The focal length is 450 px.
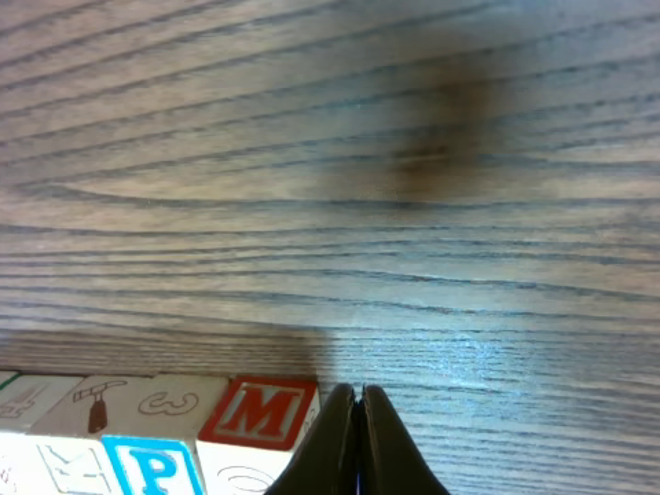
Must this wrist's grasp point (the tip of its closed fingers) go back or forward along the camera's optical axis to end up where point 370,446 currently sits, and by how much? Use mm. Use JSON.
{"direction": "back", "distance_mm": 27}

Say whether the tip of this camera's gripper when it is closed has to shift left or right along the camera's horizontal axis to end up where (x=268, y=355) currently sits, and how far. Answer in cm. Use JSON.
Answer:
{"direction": "left", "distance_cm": 2.6}

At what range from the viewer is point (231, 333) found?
15.2 centimetres

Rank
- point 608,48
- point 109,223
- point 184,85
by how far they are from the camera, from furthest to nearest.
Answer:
point 109,223 > point 184,85 > point 608,48

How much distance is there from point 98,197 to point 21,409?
8.4 cm

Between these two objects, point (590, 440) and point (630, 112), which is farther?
point (590, 440)

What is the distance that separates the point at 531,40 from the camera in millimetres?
99

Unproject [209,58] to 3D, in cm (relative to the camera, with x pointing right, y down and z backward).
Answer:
(-3.1, -4.9, -11.8)

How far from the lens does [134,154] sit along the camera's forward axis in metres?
0.13

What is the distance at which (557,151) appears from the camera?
4.19 inches

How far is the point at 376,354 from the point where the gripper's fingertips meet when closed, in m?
0.05

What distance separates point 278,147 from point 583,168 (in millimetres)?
79

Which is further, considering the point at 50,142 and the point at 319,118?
the point at 50,142

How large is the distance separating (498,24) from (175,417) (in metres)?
0.14

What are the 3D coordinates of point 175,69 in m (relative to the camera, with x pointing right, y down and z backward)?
(-0.041, -0.048, -0.121)

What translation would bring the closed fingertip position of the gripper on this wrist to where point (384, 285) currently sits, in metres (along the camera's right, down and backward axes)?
(0.011, -0.023, -0.037)

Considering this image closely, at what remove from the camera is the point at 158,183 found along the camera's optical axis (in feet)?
0.45

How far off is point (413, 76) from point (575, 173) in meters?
0.05

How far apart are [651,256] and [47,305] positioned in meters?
0.19

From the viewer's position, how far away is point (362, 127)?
0.378 feet

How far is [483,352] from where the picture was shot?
13.3cm

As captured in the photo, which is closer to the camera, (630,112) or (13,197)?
(630,112)

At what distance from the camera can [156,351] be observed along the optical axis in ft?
0.53

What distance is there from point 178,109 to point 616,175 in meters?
0.12

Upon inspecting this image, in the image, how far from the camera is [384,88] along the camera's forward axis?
0.11 m

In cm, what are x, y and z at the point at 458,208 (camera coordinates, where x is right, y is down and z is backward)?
(3.5, -1.1, -11.8)

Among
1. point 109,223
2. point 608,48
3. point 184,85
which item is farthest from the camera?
point 109,223
